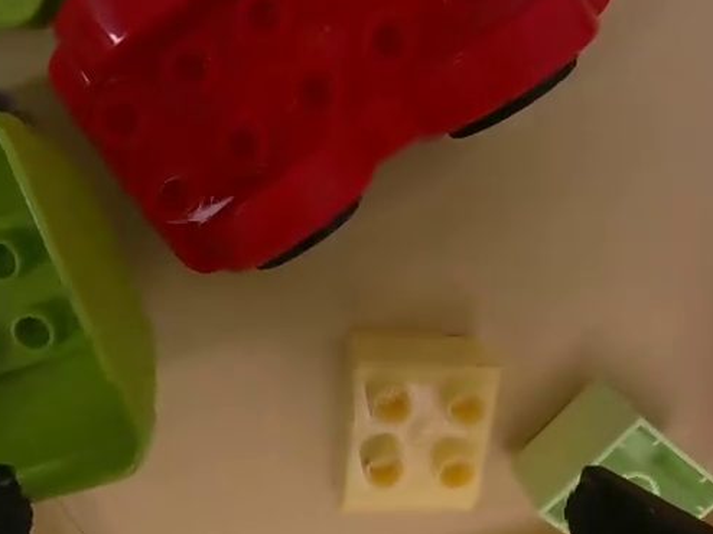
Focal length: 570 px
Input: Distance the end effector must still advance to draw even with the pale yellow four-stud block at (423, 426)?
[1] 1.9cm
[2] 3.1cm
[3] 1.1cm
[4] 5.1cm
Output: 2
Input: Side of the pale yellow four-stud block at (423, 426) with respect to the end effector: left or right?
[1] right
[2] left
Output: 1
